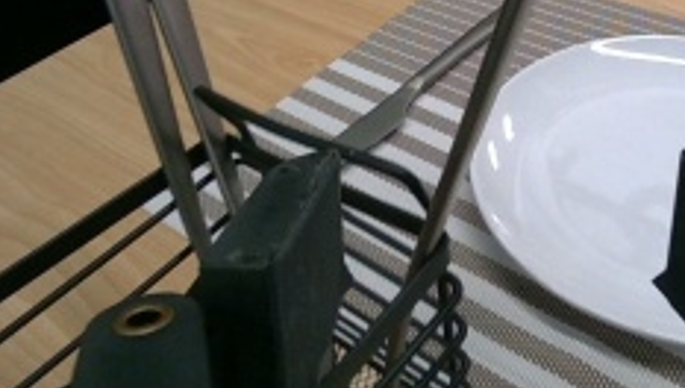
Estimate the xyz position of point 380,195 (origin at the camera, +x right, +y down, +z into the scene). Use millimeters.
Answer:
(20, 1, 322)

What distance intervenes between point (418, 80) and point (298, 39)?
107mm

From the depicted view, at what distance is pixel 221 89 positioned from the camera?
410 millimetres

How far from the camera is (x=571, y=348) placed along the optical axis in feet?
0.80

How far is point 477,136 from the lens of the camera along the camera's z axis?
11.6cm

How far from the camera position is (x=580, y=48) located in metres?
0.34

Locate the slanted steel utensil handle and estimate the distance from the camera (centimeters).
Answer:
(498, 60), 10.5 centimeters

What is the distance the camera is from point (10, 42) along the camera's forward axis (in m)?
0.98

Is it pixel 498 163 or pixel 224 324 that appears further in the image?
pixel 498 163

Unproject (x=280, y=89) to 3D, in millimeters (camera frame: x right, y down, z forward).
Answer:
(-36, -64, 400)

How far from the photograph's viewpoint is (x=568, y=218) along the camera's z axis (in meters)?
0.28

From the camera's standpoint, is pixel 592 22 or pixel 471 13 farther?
pixel 471 13

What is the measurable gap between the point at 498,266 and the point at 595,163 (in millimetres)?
77

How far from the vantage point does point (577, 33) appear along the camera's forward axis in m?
0.39

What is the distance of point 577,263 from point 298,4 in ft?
0.98

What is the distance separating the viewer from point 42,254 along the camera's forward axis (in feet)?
0.53

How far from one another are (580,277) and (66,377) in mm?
216

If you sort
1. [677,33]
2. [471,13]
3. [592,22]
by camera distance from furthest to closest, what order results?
1. [471,13]
2. [592,22]
3. [677,33]
